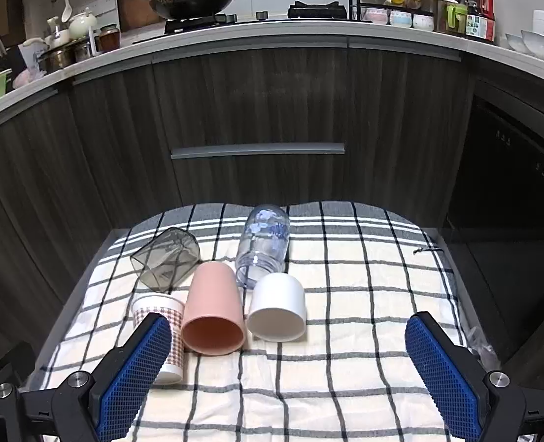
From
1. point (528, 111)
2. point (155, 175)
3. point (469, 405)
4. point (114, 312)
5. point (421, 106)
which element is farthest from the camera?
point (155, 175)

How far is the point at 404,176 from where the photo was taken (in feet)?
3.177

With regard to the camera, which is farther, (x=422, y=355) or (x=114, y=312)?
(x=114, y=312)

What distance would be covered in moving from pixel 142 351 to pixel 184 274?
383mm

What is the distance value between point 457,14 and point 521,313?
3.190 ft

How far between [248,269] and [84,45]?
145.3 centimetres

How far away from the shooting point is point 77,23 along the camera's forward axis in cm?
101.4

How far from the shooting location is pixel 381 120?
866 mm

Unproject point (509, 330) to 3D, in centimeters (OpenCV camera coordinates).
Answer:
(60.7, 27.9, 56.4)

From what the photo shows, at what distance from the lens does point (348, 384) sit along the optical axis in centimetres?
29.4

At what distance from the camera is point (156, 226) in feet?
1.846

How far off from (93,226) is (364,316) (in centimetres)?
112.9

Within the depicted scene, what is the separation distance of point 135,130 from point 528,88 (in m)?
1.170

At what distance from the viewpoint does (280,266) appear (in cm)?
40.8

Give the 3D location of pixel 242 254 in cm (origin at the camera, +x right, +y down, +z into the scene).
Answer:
(-3.9, 4.4, 40.2)

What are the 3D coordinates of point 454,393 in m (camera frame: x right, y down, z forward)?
(0.052, 0.049, 0.065)

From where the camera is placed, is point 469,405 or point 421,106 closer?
point 469,405

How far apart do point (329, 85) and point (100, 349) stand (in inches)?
33.43

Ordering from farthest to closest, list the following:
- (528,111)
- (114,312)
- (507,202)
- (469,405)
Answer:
(507,202)
(528,111)
(114,312)
(469,405)

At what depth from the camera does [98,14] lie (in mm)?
1121

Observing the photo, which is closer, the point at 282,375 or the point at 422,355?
the point at 422,355

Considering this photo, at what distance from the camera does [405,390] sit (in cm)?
27.6

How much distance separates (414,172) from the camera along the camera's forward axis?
0.956m
